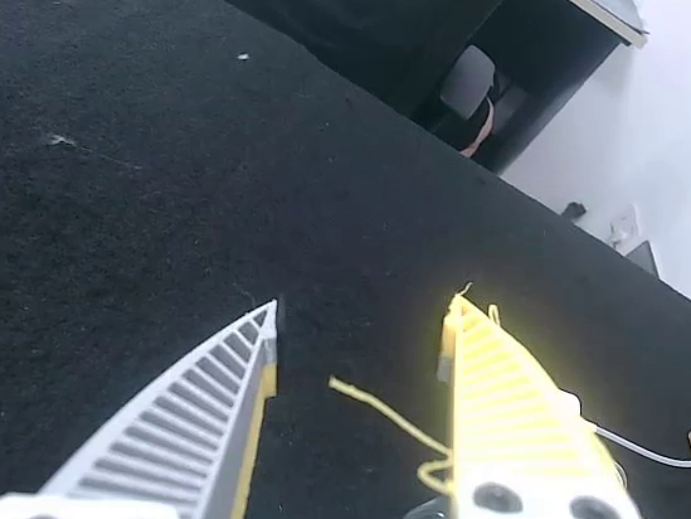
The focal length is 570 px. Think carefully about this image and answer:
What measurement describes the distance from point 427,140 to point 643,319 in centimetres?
19.8

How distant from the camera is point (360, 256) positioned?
0.986 ft

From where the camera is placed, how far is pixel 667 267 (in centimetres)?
142.9

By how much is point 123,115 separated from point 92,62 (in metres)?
0.04

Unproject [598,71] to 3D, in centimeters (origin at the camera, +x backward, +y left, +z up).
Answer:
(-172.7, -77.0, 57.3)

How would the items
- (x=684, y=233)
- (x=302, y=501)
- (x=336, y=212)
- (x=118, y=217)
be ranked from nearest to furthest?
(x=302, y=501)
(x=118, y=217)
(x=336, y=212)
(x=684, y=233)

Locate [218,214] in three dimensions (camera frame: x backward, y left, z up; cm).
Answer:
(-27.1, 6.0, 2.1)

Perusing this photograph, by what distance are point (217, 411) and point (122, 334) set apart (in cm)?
13.1

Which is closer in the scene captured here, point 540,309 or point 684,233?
point 540,309

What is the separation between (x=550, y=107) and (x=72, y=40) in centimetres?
172.4

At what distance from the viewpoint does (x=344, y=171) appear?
0.34 m

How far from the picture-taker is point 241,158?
1.003 feet

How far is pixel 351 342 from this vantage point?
26.1cm

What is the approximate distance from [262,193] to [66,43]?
130 mm

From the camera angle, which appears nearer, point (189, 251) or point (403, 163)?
point (189, 251)

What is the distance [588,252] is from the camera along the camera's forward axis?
1.415 feet

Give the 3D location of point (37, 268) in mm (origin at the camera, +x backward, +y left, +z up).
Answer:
(-211, 113, -3)

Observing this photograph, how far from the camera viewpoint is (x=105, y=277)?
0.22 metres

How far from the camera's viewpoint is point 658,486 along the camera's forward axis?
0.30 metres

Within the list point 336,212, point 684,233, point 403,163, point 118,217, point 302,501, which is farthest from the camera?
point 684,233

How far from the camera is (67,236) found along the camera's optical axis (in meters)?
0.23

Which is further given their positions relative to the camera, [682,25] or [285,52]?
[682,25]
